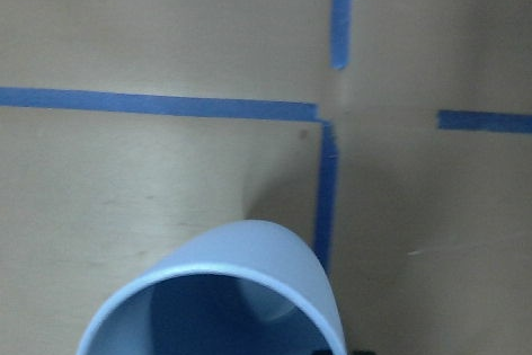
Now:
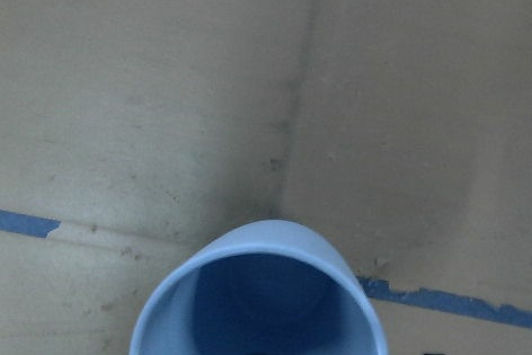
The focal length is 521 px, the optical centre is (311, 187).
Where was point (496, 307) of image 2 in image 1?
out of view
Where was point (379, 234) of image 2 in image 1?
out of view
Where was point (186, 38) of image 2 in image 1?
out of view
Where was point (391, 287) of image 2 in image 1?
out of view
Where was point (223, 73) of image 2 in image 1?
out of view
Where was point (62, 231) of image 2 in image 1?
out of view
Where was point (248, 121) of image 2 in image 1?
out of view
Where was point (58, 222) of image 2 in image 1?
out of view
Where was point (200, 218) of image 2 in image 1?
out of view
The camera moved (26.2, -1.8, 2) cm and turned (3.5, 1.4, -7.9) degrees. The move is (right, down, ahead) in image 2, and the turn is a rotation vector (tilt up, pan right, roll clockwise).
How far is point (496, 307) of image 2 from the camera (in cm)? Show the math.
In image 1: out of view, so can't triangulate
Estimated depth ≈ 26.2 cm
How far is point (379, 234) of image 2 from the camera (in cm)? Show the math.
In image 1: out of view, so can't triangulate
Estimated depth ≈ 25.8 cm
